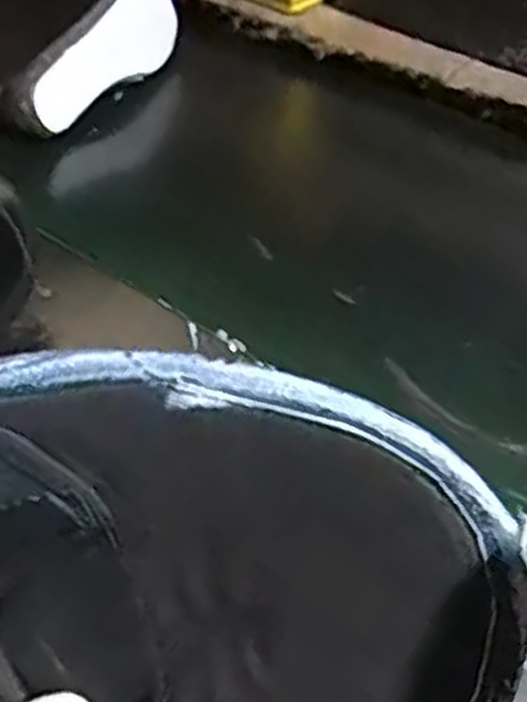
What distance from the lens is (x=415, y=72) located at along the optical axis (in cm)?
91.1

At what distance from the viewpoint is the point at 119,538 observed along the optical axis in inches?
10.64

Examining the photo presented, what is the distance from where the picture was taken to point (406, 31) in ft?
3.13

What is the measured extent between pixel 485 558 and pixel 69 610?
0.456ft

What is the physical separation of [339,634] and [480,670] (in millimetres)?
45

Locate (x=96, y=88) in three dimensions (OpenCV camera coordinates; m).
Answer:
(-0.168, -0.262, 0.870)

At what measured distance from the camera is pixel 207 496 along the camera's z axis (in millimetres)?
270

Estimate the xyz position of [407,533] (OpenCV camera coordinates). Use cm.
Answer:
(4.6, 5.8, 26.0)

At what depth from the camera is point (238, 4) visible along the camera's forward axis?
1.03 metres

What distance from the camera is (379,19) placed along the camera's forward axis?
3.215 feet

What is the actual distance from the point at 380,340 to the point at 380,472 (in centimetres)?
42.1

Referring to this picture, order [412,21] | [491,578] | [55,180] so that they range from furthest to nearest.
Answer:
[412,21]
[55,180]
[491,578]

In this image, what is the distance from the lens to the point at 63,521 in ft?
0.88

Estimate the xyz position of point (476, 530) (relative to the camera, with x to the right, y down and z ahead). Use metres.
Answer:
(0.066, 0.055, 0.254)

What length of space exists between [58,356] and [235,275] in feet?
1.90

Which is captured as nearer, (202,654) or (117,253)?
(202,654)

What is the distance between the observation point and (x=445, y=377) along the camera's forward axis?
608 mm

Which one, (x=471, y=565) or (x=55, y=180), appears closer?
(x=471, y=565)

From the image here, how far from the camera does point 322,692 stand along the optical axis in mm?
260

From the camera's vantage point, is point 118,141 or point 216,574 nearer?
point 216,574

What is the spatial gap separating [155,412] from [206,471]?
26 millimetres

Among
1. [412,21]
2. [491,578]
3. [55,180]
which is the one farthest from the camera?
[412,21]

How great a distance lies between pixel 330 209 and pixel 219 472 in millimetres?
594
